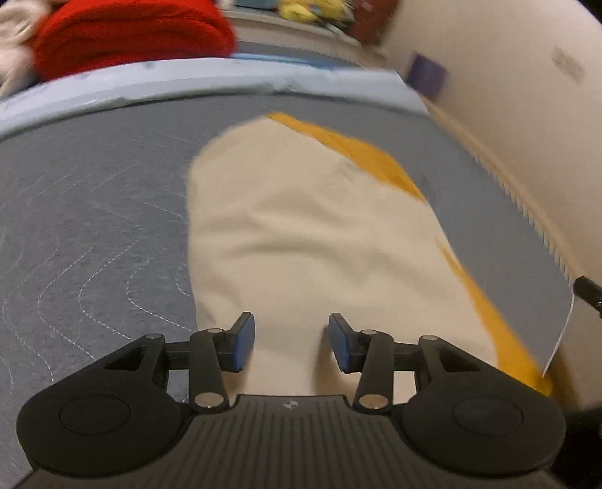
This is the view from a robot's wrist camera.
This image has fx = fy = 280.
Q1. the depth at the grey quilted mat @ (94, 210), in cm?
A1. 26.7 centimetres

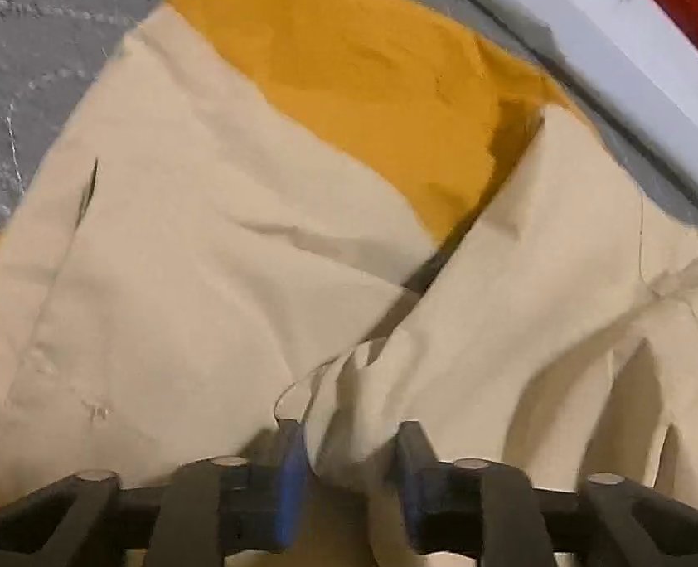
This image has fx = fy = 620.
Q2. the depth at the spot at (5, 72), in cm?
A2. 18.2 centimetres

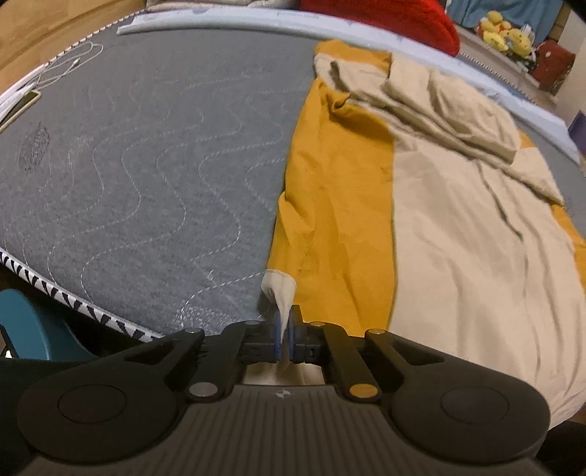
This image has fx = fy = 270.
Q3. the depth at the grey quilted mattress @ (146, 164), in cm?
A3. 27.0 centimetres

